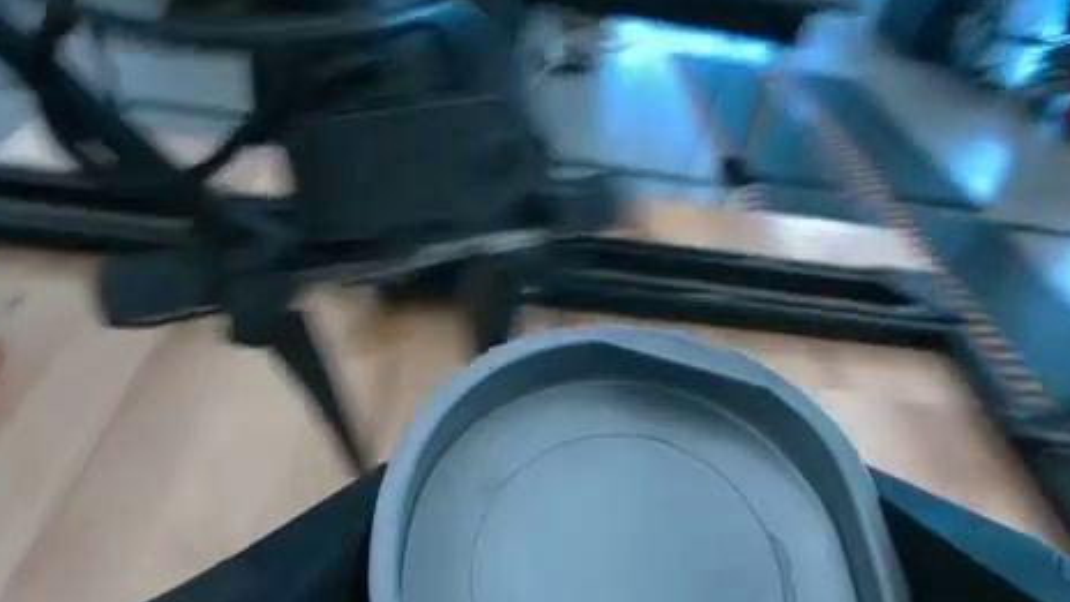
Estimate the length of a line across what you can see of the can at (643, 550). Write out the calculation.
True size ≈ 6.1 cm
Edge pixels: (372, 550), (891, 550)
Apparent size = 891 − 372 = 519 px
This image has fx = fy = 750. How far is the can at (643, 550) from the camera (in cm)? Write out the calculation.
Depth = focal length × true size / apparent size = 750 × 6.1 / 519 = 8.8 cm
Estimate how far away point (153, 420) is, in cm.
38.3
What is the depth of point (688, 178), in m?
2.64
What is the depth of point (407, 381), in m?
0.43
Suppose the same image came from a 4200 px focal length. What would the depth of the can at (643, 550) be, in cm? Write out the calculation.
Depth = focal length × true size / apparent size = 4200 × 6.1 / 519 = 49.4 cm
